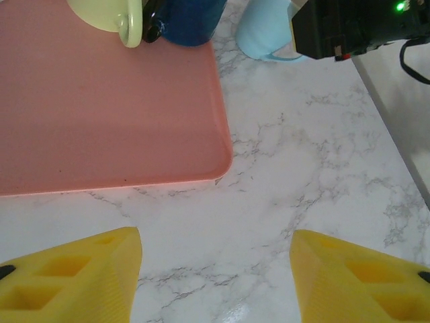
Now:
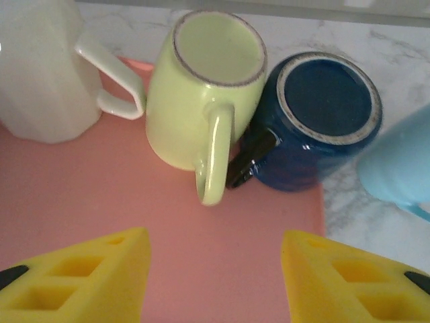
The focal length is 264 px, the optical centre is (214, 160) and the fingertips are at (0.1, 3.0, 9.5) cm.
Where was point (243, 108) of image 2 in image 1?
out of view
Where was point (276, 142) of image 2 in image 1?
out of view
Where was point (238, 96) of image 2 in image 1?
out of view
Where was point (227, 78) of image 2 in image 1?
out of view
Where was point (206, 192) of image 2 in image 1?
[129, 38]
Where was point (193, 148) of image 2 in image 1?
[112, 4]
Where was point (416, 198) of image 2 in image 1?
[271, 45]
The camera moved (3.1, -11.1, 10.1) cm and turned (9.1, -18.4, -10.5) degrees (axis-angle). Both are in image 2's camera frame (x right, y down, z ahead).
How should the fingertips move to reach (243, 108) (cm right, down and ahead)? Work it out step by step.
Same point in image 1: out of view, so can't triangulate
Depth by eye ≈ 15.8 cm
Right of the camera = (x - centre x) * depth / focal length = (243 - 214) * 15.8 / 264 = 1.7 cm
Down from the camera = (y - centre y) * depth / focal length = (108 - 160) * 15.8 / 264 = -3.1 cm
Offset = (right, down, depth) - fingertips = (1.7, -3.1, 15.8) - (0.1, 3.0, 9.5) = (1.6, -6.1, 6.3) cm
Between the fingers? no
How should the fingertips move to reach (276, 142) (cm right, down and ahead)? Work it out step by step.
Same point in image 1: out of view, so can't triangulate
Depth by eye ≈ 17.2 cm
Right of the camera = (x - centre x) * depth / focal length = (276 - 214) * 17.2 / 264 = 4.0 cm
Down from the camera = (y - centre y) * depth / focal length = (142 - 160) * 17.2 / 264 = -1.2 cm
Offset = (right, down, depth) - fingertips = (4.0, -1.2, 17.2) - (0.1, 3.0, 9.5) = (3.9, -4.2, 7.7) cm
Between the fingers? no
